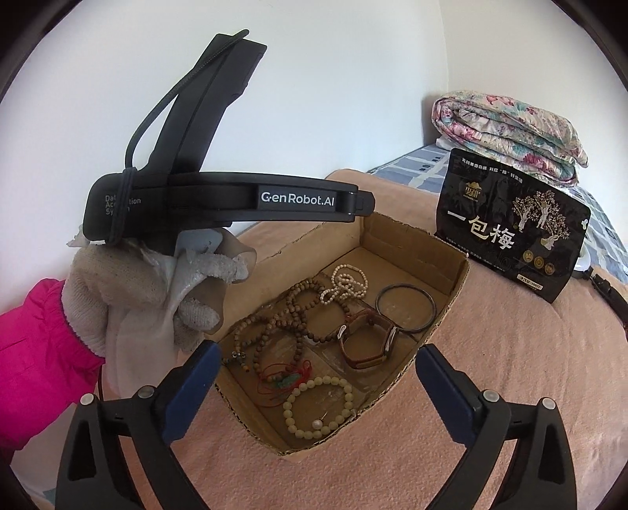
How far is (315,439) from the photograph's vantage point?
16.2 centimetres

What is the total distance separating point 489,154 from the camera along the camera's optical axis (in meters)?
0.71

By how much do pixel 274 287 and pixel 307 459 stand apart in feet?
0.61

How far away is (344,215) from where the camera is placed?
112 mm

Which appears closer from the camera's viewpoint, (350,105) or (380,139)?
(350,105)

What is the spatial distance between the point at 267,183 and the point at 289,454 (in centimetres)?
14.7

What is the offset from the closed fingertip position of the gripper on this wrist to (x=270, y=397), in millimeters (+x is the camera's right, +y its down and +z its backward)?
(-42, 75, -66)

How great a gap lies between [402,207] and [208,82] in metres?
0.42

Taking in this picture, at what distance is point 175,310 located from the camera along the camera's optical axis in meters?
0.11

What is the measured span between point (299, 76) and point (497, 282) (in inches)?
19.68

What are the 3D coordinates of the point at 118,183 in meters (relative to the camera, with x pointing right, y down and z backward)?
(-0.072, -0.033, -0.062)

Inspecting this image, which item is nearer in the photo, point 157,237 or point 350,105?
point 157,237

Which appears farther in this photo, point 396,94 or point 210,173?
point 396,94

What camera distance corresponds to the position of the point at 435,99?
851mm

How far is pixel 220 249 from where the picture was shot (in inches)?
5.39

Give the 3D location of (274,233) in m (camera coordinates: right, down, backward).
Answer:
(-0.068, -0.066, -0.402)

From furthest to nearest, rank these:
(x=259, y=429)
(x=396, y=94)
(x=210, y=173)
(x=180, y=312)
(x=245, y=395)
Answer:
(x=396, y=94) > (x=245, y=395) > (x=259, y=429) > (x=180, y=312) > (x=210, y=173)

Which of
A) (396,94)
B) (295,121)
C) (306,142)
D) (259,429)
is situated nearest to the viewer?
(259,429)

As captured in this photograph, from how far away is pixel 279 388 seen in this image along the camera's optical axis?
20.0 cm

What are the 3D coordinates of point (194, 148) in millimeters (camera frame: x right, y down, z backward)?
(-50, -52, -82)

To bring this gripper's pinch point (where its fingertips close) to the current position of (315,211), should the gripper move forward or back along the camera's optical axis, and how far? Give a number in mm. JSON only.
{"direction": "back", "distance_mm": 27}

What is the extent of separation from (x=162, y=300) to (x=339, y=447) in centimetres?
17.2

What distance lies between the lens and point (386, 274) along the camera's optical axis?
11.69 inches

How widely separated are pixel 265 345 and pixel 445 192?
0.31 m

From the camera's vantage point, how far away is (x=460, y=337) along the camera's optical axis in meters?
0.22

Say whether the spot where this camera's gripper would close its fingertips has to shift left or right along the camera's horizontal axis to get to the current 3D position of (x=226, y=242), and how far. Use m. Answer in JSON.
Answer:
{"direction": "left", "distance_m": 0.056}

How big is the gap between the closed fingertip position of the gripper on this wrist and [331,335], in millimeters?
111
